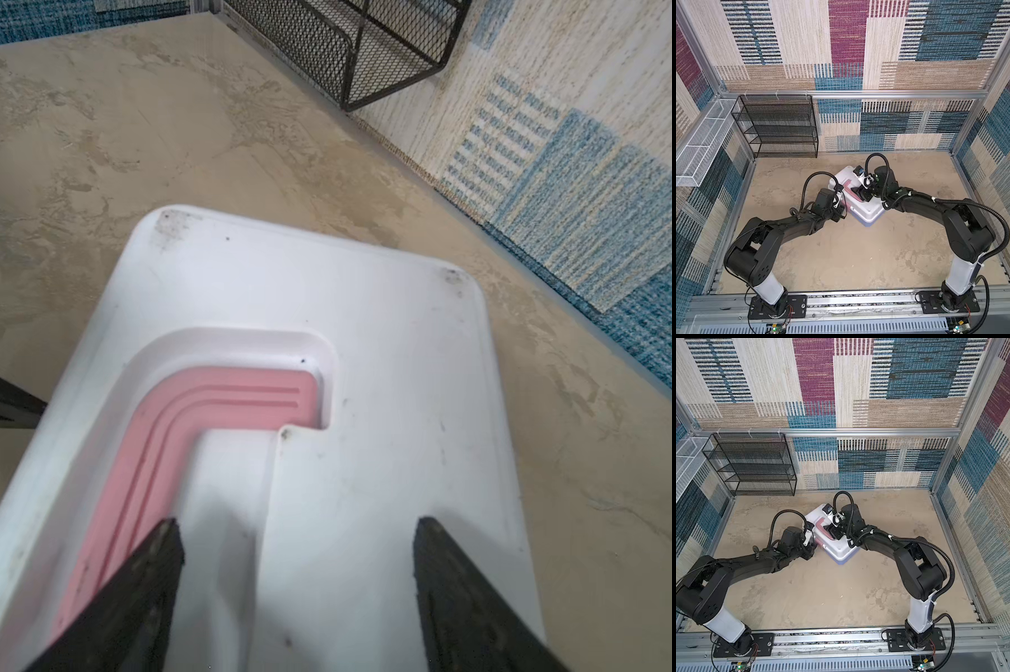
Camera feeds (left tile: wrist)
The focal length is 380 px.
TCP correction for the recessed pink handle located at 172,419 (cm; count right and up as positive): (-3.6, +1.3)
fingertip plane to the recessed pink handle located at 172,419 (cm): 3.1
